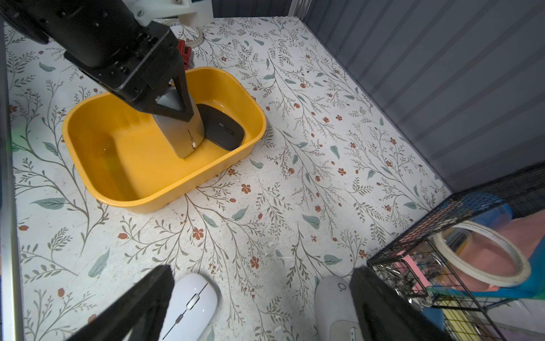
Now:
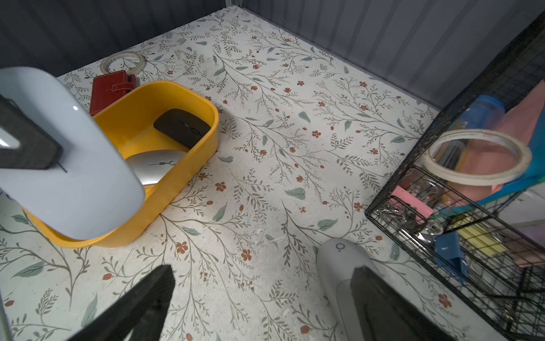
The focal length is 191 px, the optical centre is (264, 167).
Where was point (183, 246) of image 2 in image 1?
[199, 232]
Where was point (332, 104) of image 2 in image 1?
[362, 150]
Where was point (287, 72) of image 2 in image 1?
[330, 102]
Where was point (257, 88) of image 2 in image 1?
[299, 106]
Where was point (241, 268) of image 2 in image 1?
[248, 273]
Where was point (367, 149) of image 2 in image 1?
[382, 203]
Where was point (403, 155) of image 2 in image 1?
[411, 221]
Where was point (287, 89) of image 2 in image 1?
[326, 119]
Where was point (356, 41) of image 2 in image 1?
[398, 99]
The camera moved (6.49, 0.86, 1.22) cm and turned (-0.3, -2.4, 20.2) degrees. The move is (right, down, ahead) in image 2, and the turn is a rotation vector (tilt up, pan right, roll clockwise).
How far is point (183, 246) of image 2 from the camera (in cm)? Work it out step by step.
Match in image 1: (199, 232)
Lens distortion: small, but non-square pixels can throw off triangulation
Estimated depth ≈ 25.8 cm
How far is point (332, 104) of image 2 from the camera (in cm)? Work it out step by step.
Match in image 1: (362, 150)
Lens distortion: small
With the camera's turn undone = (362, 150) rotated by (0.3, 2.4, -20.2) degrees = (360, 114)
Shift in x = 360 − 332 = 28 px
Pixels from centre = 360 − 264 = 96 px
Depth = (focal length × move right − pixels from centre × move ahead) ÷ shift = (191 × 6.49 − 96 × 1.22) ÷ 28 = (1239.59 − 117.12) ÷ 28 = 1122.47 ÷ 28 = 40.1 cm
